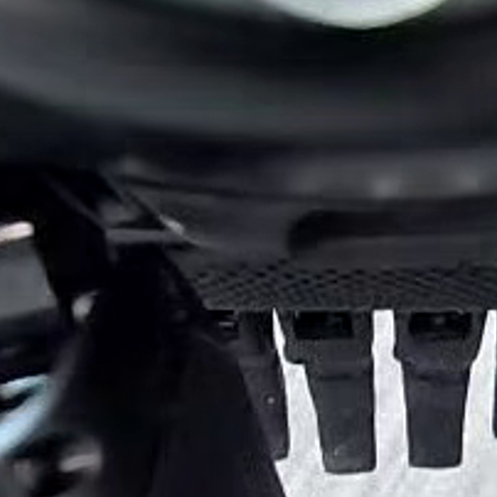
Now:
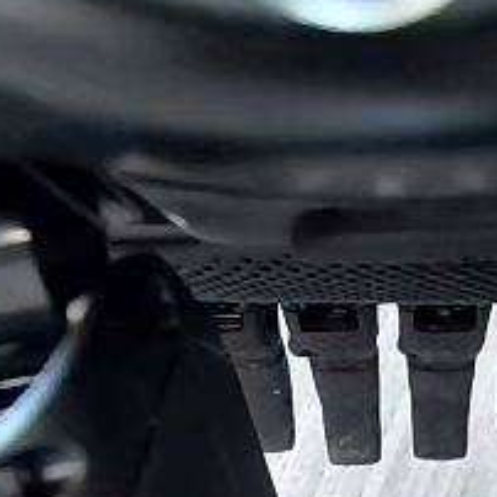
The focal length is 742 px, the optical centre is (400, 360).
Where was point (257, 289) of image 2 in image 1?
on the gripper
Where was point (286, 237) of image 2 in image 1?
on the gripper
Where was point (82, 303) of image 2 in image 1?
on the gripper
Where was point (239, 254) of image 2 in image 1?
on the gripper
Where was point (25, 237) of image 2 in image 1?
on the gripper
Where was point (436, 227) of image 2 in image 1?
on the gripper
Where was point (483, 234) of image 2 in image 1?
on the gripper
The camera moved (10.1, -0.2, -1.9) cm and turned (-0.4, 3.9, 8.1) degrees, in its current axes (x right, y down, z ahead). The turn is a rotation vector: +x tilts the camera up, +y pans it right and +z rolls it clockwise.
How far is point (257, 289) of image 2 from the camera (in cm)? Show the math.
Same point in image 1: it moves with the camera, so can't triangulate
Depth by eye ≈ 8.6 cm
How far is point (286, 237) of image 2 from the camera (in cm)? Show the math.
Same point in image 1: it moves with the camera, so can't triangulate
Depth by eye ≈ 6.8 cm
